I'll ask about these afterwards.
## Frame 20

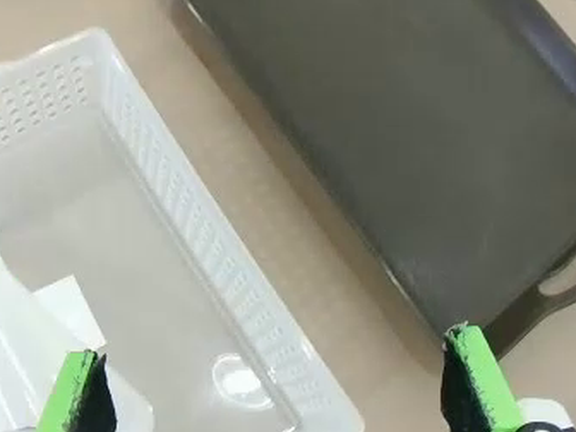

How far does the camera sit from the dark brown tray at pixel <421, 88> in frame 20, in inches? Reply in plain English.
Maybe 18.9 inches.
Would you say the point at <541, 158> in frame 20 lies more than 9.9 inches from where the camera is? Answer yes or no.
yes
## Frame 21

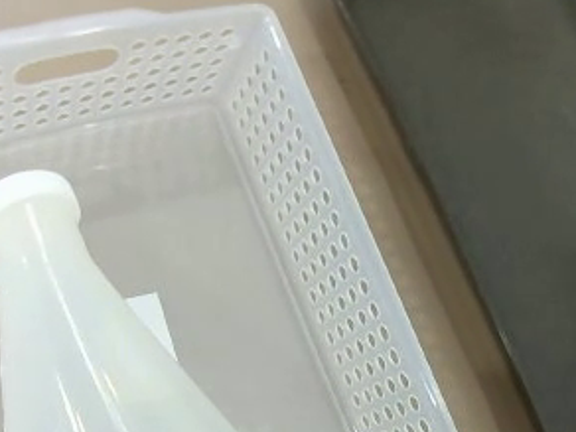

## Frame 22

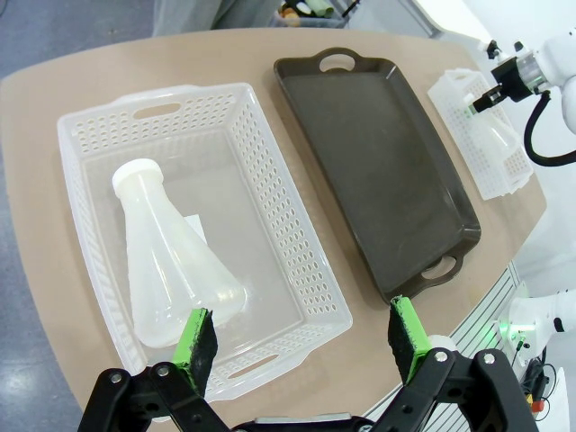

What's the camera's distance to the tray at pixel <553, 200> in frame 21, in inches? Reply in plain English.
Approximately 18.7 inches.
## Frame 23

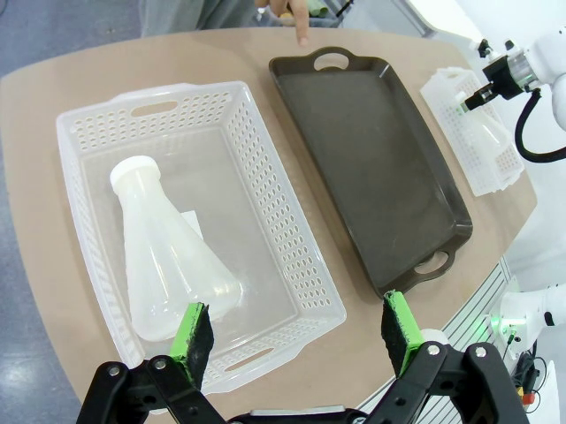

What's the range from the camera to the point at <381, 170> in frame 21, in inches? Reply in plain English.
The depth is 17.3 inches.
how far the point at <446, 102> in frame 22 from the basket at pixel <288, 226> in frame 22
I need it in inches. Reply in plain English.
19.1 inches
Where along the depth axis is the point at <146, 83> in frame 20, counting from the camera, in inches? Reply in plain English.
The depth is 17.1 inches.
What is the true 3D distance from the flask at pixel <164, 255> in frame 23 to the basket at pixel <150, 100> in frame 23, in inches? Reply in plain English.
I get 6.3 inches.
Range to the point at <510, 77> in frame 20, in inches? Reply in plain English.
Maybe 19.8 inches.
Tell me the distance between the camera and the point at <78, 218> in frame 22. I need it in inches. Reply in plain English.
9.1 inches, roughly.
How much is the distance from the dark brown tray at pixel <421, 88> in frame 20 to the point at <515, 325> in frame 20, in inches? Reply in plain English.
Around 7.8 inches, point to point.
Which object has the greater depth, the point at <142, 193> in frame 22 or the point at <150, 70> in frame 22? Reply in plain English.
The point at <150, 70> in frame 22, by depth.
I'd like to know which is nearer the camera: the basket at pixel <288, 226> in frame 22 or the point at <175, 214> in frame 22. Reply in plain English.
the point at <175, 214> in frame 22
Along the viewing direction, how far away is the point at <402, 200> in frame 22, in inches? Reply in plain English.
Around 19.2 inches.
